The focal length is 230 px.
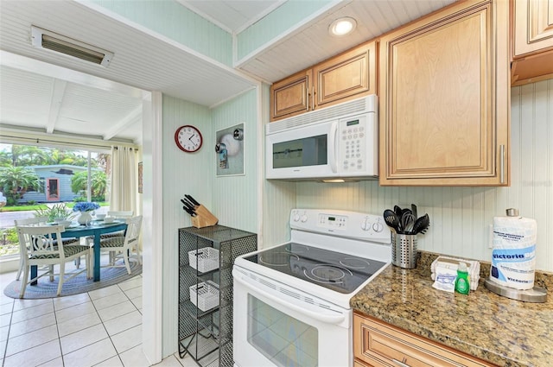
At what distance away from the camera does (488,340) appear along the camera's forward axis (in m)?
0.70

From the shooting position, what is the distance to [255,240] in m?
1.72

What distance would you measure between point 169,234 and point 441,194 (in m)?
1.91

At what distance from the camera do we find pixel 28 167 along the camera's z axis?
4.12 meters

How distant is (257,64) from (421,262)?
1.54m

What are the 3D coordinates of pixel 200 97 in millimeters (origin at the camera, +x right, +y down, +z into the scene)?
(-631, -721, 1938)

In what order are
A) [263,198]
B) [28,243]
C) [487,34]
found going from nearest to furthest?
[487,34]
[263,198]
[28,243]

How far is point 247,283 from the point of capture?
1.34 meters

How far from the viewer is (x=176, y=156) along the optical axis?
194 cm

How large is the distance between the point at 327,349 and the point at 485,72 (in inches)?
51.5

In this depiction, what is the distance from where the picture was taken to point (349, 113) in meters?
1.26

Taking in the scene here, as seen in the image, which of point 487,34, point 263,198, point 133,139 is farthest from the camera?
point 133,139

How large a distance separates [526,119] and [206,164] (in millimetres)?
2105

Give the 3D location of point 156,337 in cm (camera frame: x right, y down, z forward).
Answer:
(-92, 118, 178)

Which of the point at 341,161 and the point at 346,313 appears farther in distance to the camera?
the point at 341,161

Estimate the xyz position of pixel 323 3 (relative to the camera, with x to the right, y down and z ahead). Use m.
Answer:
(0.22, -0.83, 1.07)

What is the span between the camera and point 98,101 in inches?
117

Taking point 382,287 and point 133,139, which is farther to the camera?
point 133,139

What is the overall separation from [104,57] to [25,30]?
12.0 inches

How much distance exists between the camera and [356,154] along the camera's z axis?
4.03 feet

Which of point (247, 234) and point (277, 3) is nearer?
point (277, 3)

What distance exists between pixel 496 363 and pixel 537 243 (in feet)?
2.37

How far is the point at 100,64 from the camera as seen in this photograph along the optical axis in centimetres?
137
